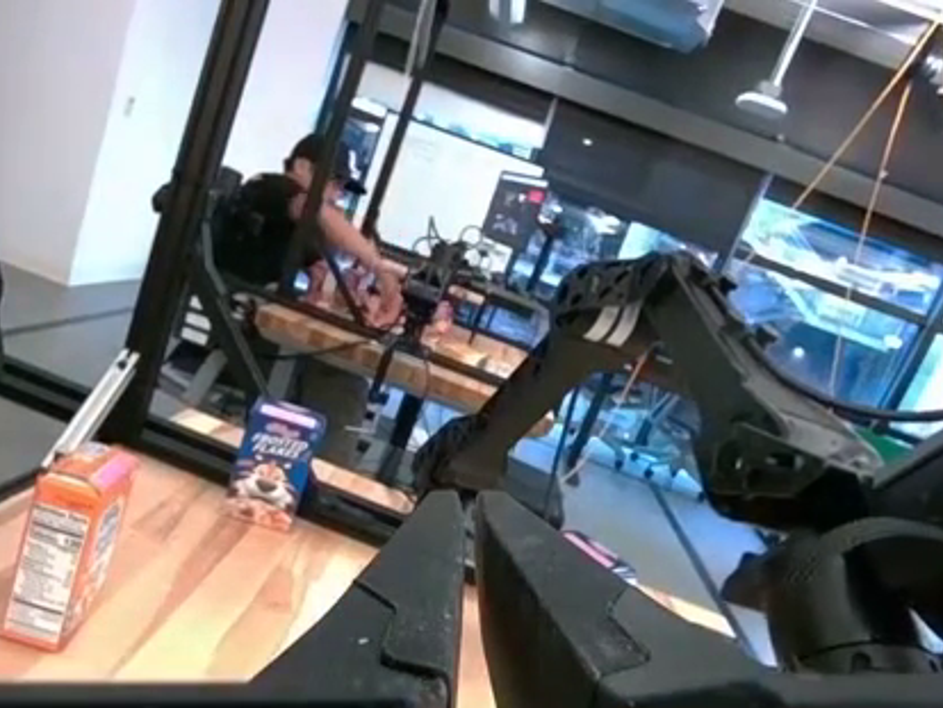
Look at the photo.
> Which direction, right or left, would a robot push the orange box at (x=85, y=486) to get it to the blue cereal box at (x=283, y=431)?
right
> to bring the blue cereal box at (x=283, y=431) to the orange box at (x=85, y=486), closer to camera or farther from camera?
closer
> Quick check: is the blue cereal box at (x=283, y=431) narrow enough for fingers that open to 0.031 metres? Answer yes or no.
no
